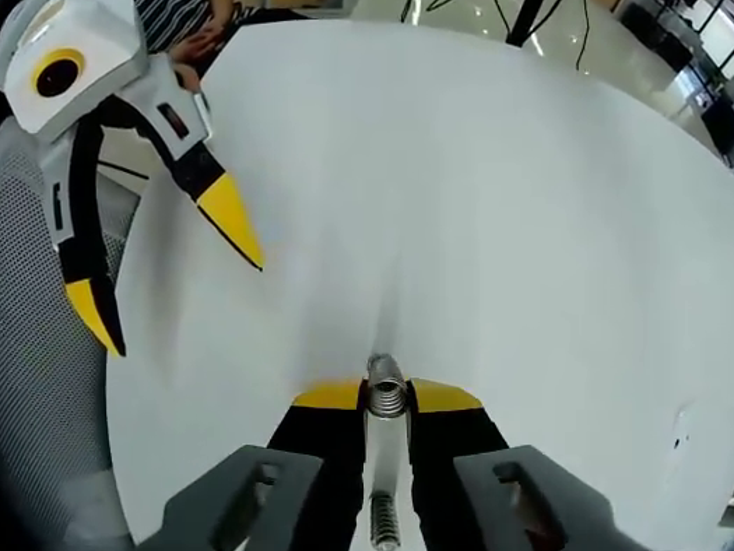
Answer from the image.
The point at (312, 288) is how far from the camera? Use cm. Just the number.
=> 18.9
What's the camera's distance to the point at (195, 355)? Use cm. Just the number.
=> 17.4
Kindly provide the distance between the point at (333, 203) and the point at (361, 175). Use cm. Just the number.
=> 3.1
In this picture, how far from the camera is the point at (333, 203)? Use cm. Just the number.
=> 20.6
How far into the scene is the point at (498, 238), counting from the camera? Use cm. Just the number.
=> 20.2
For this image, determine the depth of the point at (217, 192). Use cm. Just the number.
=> 12.0
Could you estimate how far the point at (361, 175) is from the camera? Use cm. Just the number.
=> 21.3
